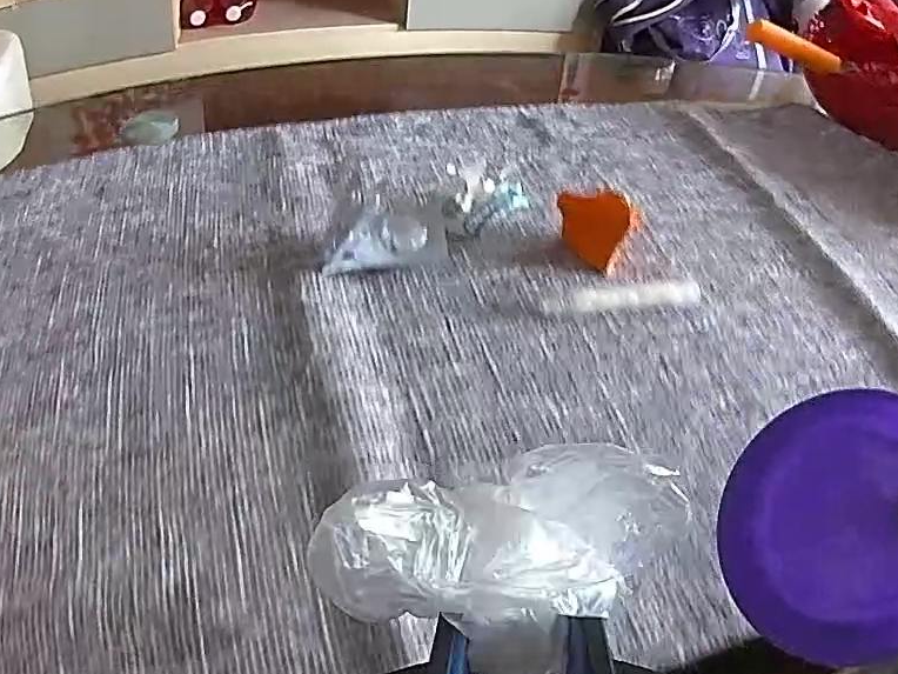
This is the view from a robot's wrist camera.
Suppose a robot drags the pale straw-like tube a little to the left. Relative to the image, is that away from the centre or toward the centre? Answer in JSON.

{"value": "toward the centre"}

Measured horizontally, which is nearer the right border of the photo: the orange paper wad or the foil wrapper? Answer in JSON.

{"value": "the orange paper wad"}

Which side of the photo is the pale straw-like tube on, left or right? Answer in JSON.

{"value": "right"}

